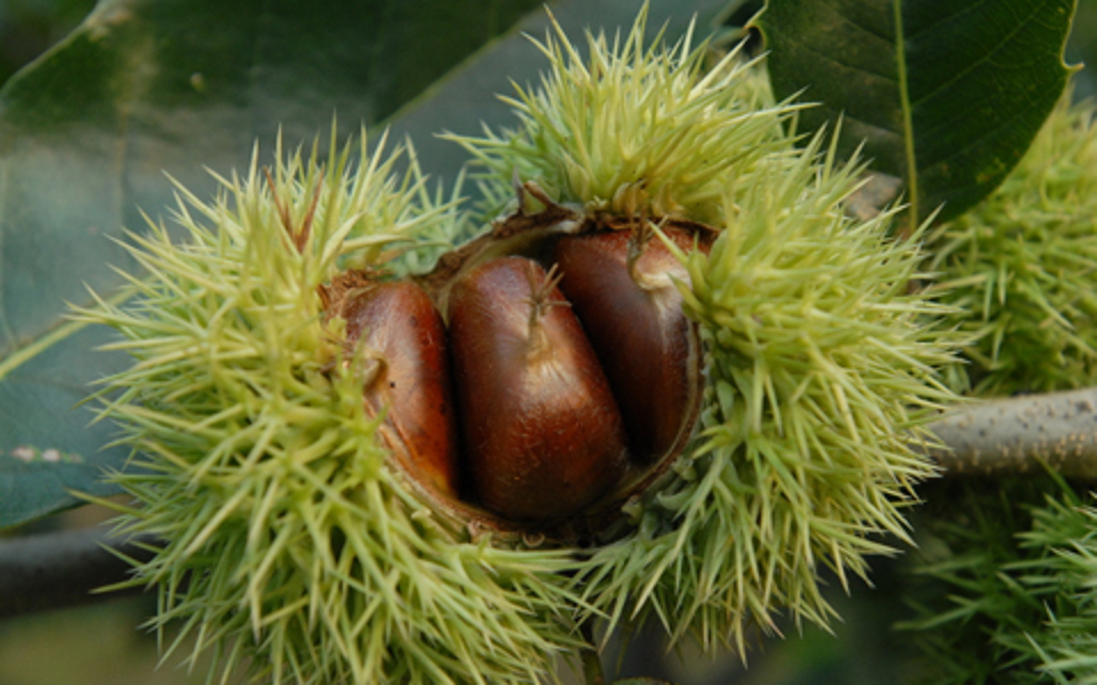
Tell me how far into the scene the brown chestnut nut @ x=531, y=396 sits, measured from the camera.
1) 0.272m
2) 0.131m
2
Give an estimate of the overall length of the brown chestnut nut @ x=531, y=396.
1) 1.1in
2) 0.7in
1
